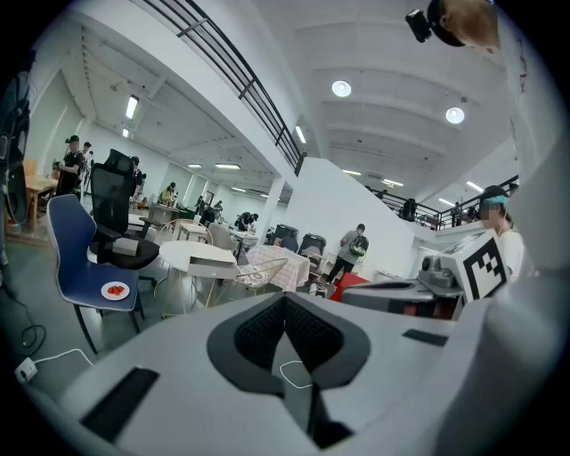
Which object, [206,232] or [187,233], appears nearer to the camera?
[187,233]

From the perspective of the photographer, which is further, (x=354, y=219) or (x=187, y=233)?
(x=354, y=219)

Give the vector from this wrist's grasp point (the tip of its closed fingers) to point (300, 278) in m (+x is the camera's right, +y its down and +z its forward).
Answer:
(0.228, 0.716, 1.848)

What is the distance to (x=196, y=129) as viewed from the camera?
2568 mm

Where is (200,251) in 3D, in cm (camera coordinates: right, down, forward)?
(-46.0, 13.1, 66.1)

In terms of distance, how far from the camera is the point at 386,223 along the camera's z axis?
3.292 metres

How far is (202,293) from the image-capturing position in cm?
130.8

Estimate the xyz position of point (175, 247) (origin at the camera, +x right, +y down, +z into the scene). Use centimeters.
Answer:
(-70.6, 12.5, 71.9)

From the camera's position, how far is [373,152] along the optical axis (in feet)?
17.421

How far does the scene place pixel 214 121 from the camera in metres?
2.214

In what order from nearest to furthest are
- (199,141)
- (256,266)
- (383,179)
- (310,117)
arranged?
(256,266)
(199,141)
(310,117)
(383,179)

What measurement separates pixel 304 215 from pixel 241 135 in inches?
109.14

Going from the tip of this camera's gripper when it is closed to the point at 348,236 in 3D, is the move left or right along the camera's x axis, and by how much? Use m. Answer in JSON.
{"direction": "right", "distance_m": 1.704}

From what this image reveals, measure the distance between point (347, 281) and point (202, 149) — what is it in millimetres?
4736

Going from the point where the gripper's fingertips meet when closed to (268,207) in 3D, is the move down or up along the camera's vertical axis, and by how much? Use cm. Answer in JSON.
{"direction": "up", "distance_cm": 61.5}

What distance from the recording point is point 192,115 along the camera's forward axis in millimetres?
2013

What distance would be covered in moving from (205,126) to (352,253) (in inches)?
184.32

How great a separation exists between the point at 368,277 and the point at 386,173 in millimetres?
6467

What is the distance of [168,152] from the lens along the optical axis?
13.906 ft

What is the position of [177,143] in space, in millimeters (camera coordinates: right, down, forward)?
(-3775, -2962, 3521)

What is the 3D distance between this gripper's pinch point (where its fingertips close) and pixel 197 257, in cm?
66.3

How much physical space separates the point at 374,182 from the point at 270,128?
7258mm

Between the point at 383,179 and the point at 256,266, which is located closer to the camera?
the point at 256,266

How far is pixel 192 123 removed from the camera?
230.6cm

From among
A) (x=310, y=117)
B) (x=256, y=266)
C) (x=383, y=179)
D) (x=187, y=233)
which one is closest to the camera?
(x=256, y=266)

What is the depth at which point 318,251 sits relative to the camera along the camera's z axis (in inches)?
122.98

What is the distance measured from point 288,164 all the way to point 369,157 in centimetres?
502.2
